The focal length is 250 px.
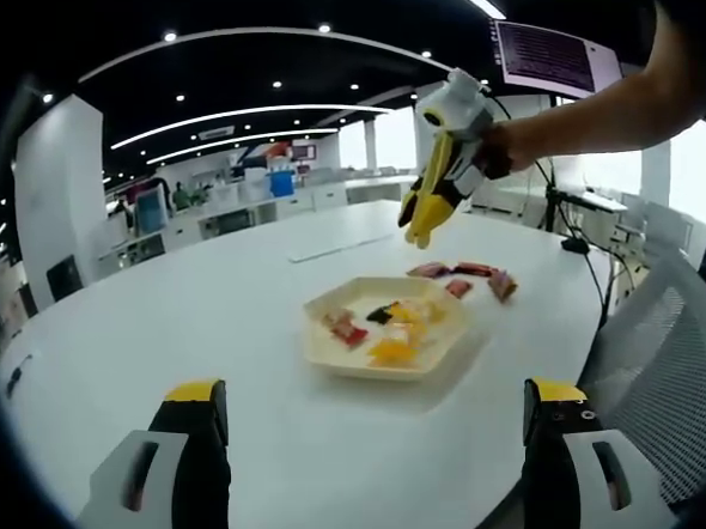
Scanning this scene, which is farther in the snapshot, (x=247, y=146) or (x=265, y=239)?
(x=247, y=146)

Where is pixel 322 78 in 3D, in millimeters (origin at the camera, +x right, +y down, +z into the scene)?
(-625, -3381, 3670)

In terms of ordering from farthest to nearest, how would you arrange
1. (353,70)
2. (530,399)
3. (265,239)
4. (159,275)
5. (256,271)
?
(353,70) > (265,239) > (159,275) > (256,271) > (530,399)

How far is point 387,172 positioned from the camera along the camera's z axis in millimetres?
4772

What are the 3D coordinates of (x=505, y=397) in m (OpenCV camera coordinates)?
(0.149, 0.132, 0.191)

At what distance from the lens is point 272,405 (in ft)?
0.72

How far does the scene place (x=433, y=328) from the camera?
0.31m

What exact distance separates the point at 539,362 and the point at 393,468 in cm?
20.6

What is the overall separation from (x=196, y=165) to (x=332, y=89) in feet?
14.09

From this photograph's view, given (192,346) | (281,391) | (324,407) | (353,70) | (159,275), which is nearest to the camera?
(324,407)

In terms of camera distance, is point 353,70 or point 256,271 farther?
point 353,70

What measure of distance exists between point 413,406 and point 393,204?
1.17 metres

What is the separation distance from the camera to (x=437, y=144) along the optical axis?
0.27 m

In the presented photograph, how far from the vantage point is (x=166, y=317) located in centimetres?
39.6

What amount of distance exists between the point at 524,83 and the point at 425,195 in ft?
2.68

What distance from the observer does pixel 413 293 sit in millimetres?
381

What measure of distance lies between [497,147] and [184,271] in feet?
2.64

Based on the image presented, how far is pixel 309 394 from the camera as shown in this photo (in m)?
0.23

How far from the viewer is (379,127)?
18.616 feet

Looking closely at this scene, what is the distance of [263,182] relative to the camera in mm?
2426

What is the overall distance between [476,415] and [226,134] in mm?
7104

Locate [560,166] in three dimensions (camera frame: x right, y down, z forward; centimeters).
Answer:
(77.0, -38.4, 66.0)

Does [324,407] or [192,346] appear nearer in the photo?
[324,407]
